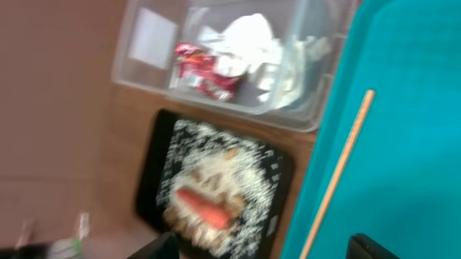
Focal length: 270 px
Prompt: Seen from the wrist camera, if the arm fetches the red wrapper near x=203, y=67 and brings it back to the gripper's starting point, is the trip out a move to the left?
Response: yes

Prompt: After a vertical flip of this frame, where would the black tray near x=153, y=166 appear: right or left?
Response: left

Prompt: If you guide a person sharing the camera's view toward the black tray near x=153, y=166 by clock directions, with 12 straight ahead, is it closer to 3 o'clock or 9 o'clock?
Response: 9 o'clock

